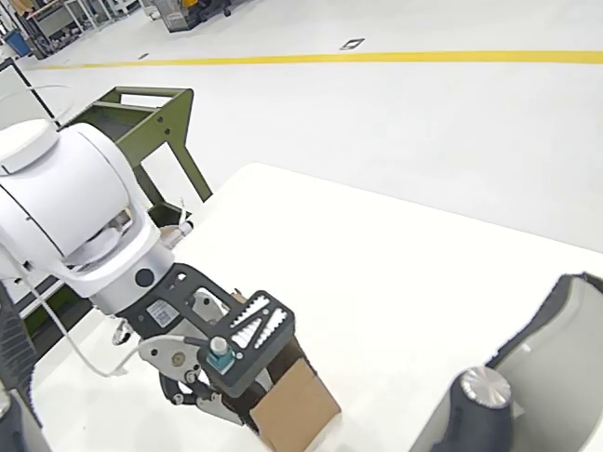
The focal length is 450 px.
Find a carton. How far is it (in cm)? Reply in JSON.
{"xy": [300, 416], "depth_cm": 43.0}
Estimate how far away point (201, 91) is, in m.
3.152
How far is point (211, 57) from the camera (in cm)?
360.3
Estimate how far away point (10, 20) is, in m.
5.856
